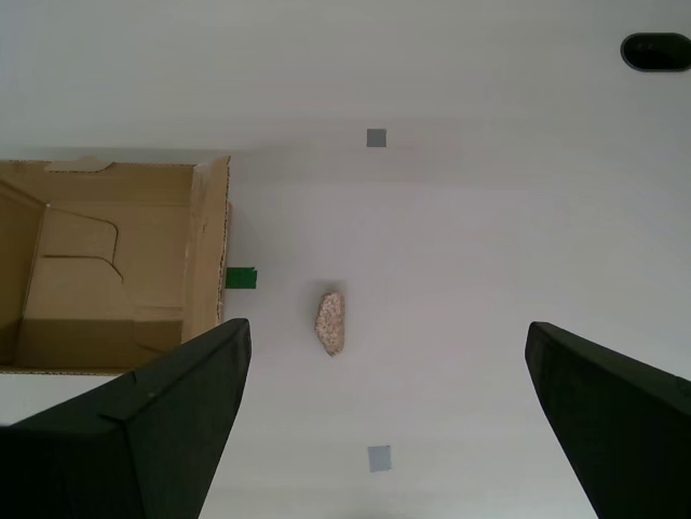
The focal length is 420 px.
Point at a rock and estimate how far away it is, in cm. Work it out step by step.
Pixel: (329, 327)
Endpoints: (329, 293), (329, 355)
Apparent span = 355 - 293 = 62 px
True span ≈ 6.9 cm
Distance from the camera = focal length × true span / apparent span = 420 × 6.9 / 62 = 46.7 cm
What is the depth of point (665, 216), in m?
0.505
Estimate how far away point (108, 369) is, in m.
0.464
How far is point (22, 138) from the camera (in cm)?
53.4
